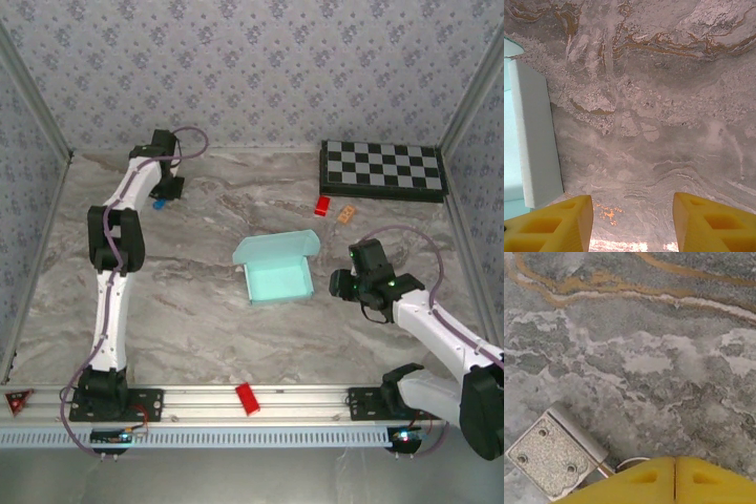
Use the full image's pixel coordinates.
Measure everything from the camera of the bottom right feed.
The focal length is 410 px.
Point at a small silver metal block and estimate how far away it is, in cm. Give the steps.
Position in the image: (553, 453)
Opposite edges: (530, 428), (583, 480)
Size in pixels = √((583 - 530)² + (480 - 428)²) = 74 px
Actual size ≈ 1.8 cm
Depth = focal length · actual size / size in pixels = 410 · 1.8 / 74 = 10.0 cm
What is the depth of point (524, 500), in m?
0.103
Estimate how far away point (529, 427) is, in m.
0.100
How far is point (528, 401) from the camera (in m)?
0.099
